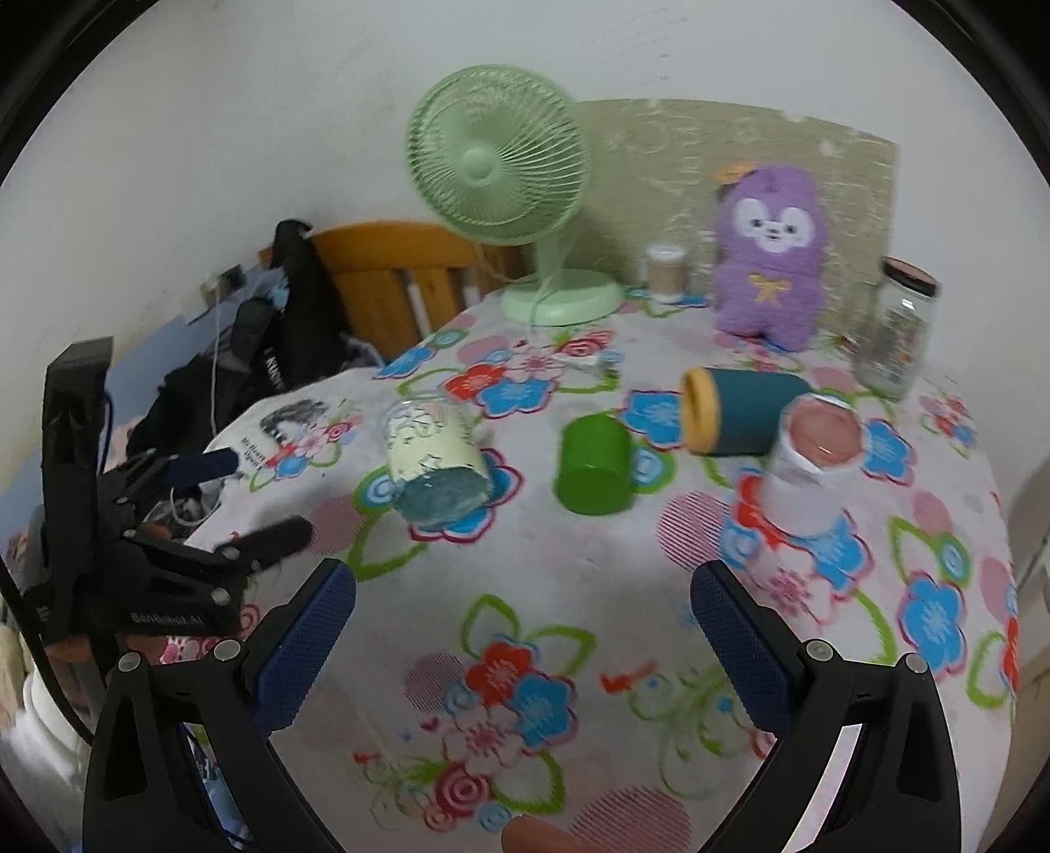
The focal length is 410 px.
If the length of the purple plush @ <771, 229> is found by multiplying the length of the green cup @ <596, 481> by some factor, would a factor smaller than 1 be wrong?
yes

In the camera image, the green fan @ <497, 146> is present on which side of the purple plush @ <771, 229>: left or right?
left

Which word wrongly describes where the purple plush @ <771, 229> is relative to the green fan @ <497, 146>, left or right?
left

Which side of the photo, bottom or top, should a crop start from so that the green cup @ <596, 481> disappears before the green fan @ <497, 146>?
bottom

